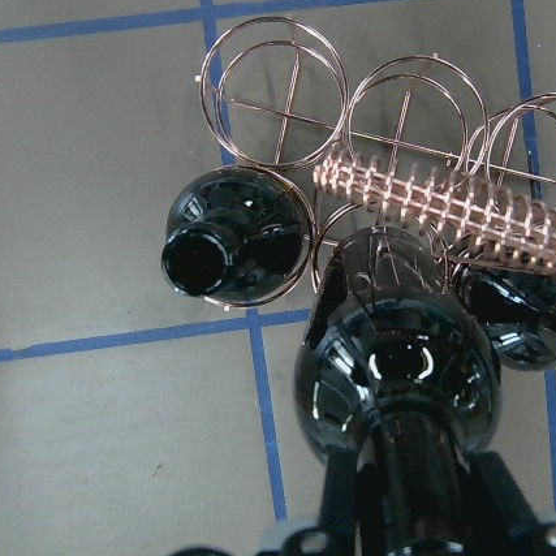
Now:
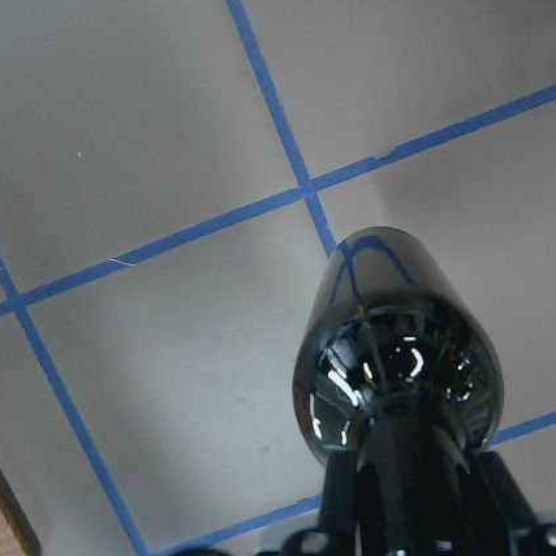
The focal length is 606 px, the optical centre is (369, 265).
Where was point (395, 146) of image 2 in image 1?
[31, 345]
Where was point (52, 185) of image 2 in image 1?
out of view
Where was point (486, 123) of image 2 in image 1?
[120, 343]
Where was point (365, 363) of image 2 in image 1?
moved
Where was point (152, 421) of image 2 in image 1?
out of view
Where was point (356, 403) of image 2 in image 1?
moved
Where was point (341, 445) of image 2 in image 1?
moved
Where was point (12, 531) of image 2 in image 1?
out of view
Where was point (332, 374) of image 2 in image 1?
moved
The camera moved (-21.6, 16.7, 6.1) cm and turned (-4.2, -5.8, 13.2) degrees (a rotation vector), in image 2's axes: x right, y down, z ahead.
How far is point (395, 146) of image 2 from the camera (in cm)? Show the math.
Same point in image 1: (31, 345)
Lens distortion: small
With the camera's turn undone = (31, 345) rotated by (4.2, 5.8, -13.2) degrees = (130, 362)
Shift in x = 130 − 395 = -265 px
Pixels from centre = 130 − 369 = -239 px
Depth = (focal length × move right − pixels from centre × move ahead) / shift = (606 × (-21.6) − (-239) × 6.1) / (-265) = (-13089.6 − (-1457.9)) / (-265) = -11631.7 / (-265) = 43.9 cm
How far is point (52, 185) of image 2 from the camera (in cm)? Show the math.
Same point in image 1: out of view, so can't triangulate
Depth ≈ 44.6 cm
